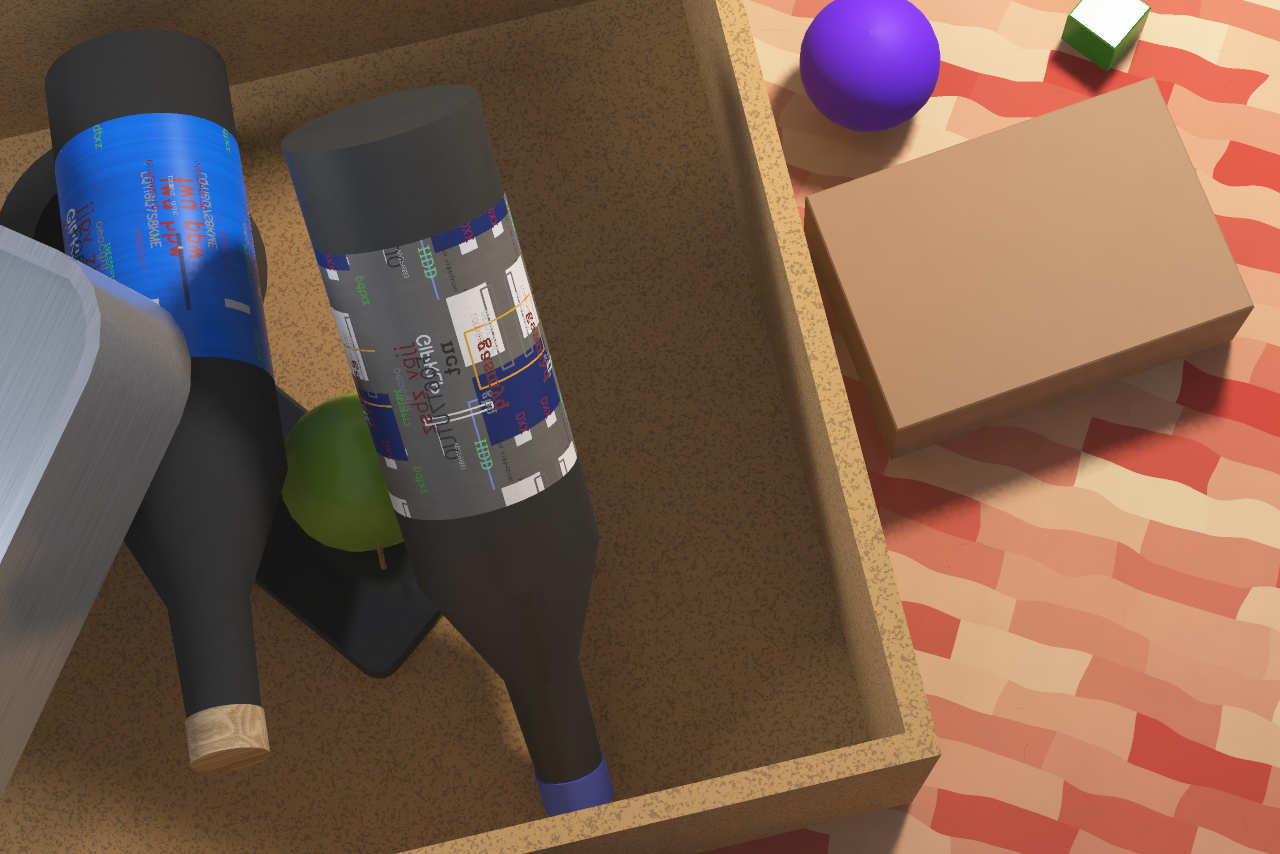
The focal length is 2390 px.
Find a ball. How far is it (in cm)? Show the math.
Pixel: (869, 63)
Edges: (799, 66), (939, 66)
Apparent size = 939 - 799 = 140 px
True size: about 6.1 cm
Distance = focal length * true size / apparent size = 2390 * 6.1 / 140 = 104.1 cm
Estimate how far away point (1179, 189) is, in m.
1.020
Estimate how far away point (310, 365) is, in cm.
106.9
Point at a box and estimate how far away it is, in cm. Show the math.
Pixel: (1024, 267)
Edges: (982, 135), (1072, 395)
Apparent size = sqrt((1072 - 982)^2 + (395 - 135)^2) = 275 px
True size: about 11.9 cm
Distance = focal length * true size / apparent size = 2390 * 11.9 / 275 = 103.4 cm
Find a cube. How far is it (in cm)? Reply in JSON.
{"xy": [1105, 28], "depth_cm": 106.6}
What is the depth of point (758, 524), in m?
1.041
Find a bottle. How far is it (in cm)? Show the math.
Pixel: (200, 267)
Edges: (125, 31), (239, 768)
Apparent size = sqrt((239 - 125)^2 + (768 - 31)^2) = 746 px
True size: about 30.6 cm
Distance = focal length * true size / apparent size = 2390 * 30.6 / 746 = 98.0 cm
